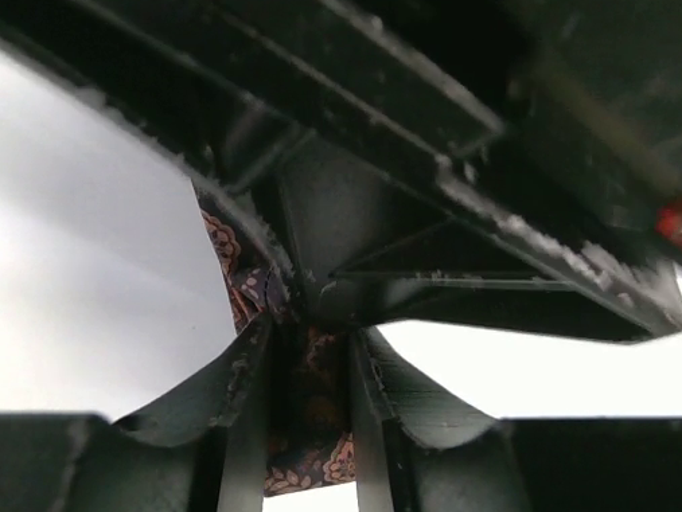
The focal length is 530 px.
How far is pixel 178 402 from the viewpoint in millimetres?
82

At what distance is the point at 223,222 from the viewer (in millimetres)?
133

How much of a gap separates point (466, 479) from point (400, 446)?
0.019 meters

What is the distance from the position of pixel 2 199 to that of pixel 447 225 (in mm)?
124

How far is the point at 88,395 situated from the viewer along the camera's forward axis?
16.2 cm

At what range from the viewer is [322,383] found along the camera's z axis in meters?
0.139

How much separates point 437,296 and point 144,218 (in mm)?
84

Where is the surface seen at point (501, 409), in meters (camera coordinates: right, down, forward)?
(0.051, 0.048, 0.168)

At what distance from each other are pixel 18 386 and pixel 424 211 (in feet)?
0.484

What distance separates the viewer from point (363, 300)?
0.116 meters

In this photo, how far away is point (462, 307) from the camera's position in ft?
0.343

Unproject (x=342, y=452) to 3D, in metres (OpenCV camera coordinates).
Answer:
(0.000, 0.056, 0.150)

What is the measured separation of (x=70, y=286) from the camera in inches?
5.87

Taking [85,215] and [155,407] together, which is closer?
[155,407]

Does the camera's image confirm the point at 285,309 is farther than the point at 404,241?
Yes

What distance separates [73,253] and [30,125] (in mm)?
36

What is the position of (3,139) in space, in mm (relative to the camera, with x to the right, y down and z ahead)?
(-90, -31, 134)

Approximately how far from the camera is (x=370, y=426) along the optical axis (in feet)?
0.292

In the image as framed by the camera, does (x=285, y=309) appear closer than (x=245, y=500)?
No

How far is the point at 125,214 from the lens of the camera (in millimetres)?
142

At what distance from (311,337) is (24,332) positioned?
9.2 cm
